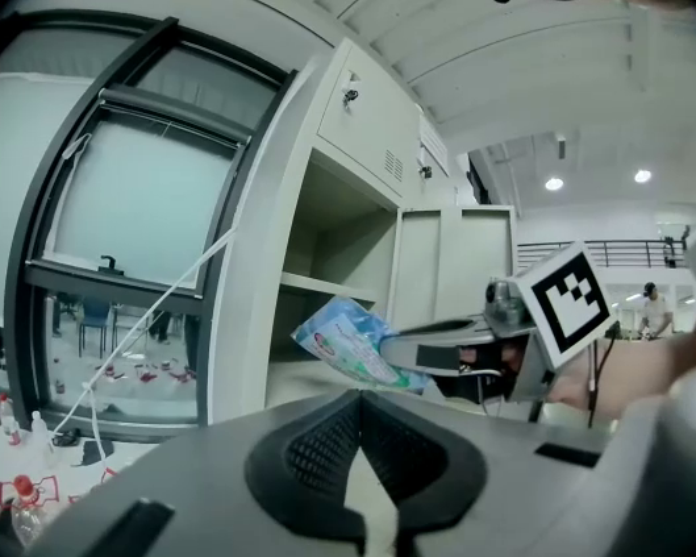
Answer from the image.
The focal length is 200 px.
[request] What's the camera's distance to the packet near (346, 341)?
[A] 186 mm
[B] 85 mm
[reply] A
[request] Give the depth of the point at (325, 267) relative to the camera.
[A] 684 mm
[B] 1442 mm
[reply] A
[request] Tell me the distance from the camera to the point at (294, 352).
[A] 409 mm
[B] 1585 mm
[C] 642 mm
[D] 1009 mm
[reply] C
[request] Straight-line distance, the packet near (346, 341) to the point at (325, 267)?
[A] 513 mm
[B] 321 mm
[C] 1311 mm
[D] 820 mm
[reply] A
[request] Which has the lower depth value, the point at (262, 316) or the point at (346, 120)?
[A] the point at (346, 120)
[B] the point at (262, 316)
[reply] B
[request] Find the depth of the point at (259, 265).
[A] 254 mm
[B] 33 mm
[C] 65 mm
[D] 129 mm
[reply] A
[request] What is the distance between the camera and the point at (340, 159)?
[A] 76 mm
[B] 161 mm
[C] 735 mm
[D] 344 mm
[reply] D
